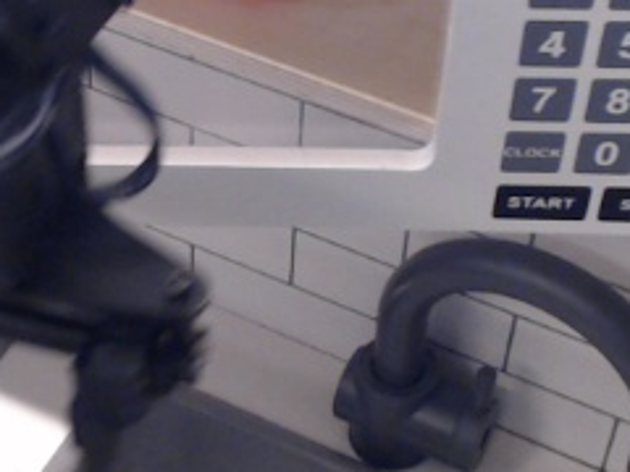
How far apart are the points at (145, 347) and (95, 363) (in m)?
0.011
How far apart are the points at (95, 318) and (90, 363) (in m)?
0.014
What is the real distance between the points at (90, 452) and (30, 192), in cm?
7.1
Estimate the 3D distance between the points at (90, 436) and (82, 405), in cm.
1.3
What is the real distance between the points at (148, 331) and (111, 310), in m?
0.013
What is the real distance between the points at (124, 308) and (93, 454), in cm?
5.2
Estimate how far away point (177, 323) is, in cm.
33.2
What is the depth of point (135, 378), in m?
0.340
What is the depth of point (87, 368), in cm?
34.3
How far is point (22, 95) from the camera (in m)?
0.308
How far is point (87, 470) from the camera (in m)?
0.374
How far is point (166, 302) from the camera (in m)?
0.332
